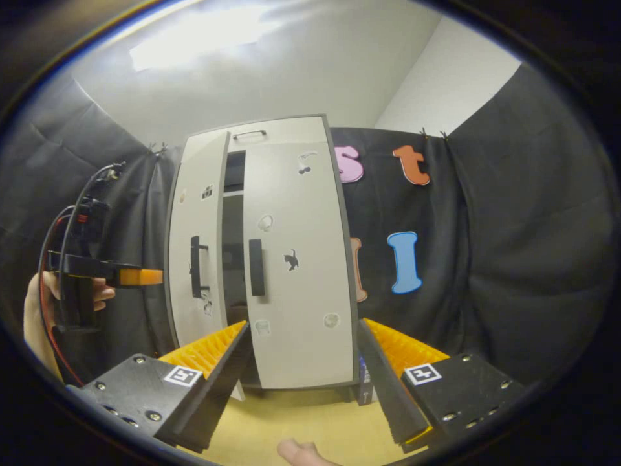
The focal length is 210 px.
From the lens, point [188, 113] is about 1.390 m away.
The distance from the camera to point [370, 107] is 1.803 m.
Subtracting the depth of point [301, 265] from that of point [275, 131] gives 0.124 m.
